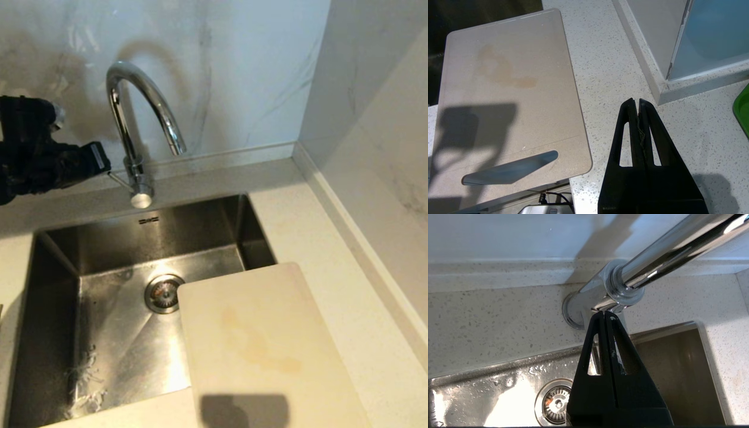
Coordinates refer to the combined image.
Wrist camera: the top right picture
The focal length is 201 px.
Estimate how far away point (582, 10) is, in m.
0.488
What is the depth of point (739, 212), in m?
0.292
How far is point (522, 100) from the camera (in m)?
0.387
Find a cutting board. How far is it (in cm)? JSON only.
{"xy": [509, 92], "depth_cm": 39.7}
